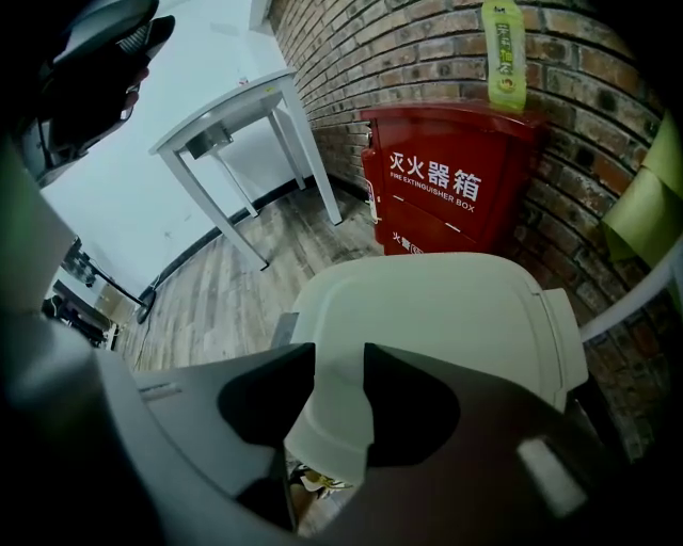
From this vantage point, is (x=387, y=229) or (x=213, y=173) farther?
(x=213, y=173)

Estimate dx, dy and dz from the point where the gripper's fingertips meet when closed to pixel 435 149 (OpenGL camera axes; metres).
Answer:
(0.166, 0.253, -0.108)

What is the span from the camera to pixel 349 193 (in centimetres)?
109.8

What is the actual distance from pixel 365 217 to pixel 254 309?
75.4cm

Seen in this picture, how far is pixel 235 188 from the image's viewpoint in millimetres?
1108

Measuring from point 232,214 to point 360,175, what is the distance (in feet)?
3.922

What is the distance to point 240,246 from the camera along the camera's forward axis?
0.706 m

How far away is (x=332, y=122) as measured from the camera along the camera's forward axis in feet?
2.383

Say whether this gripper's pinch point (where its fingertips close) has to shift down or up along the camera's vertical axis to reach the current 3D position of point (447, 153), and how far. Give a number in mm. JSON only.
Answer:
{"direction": "up", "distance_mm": 238}

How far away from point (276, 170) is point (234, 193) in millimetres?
425

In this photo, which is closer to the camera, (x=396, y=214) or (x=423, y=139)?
(x=423, y=139)

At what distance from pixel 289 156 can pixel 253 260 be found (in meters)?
0.969

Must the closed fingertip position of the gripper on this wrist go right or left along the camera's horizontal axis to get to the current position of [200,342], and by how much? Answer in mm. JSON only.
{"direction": "left", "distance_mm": 740}

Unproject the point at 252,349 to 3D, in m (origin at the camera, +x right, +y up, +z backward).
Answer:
(-0.368, -0.335, -0.569)

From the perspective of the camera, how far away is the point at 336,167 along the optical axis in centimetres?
105.4

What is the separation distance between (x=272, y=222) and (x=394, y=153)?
1057 millimetres

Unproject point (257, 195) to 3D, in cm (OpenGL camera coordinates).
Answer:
(-77.5, 66.2, -130.8)

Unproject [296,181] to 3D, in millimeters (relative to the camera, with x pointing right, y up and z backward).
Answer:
(-434, 810, -1382)

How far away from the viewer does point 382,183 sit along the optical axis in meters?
0.411

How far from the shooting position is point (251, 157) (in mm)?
1067

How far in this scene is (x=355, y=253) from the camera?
73.6cm

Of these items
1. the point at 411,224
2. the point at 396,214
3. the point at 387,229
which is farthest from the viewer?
the point at 387,229

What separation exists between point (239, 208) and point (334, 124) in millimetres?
1077

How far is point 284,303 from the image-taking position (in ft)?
2.197

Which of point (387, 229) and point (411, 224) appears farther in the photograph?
point (387, 229)

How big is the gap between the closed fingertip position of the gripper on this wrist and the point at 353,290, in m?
0.051

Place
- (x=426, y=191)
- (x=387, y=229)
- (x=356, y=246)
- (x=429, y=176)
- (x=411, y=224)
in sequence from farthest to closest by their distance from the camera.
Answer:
(x=356, y=246) > (x=387, y=229) > (x=411, y=224) > (x=426, y=191) > (x=429, y=176)
